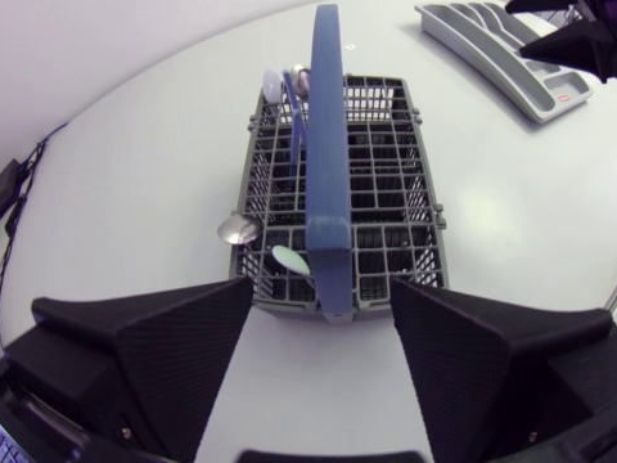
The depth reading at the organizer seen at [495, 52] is 40 centimetres.
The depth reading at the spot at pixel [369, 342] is 28 centimetres.
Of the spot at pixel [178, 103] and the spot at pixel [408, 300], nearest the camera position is the spot at pixel [408, 300].
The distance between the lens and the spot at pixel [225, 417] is 26 centimetres.
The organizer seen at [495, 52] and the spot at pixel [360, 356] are 58 centimetres apart.
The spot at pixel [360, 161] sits 23 centimetres from the camera.
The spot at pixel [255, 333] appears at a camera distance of 30 centimetres.
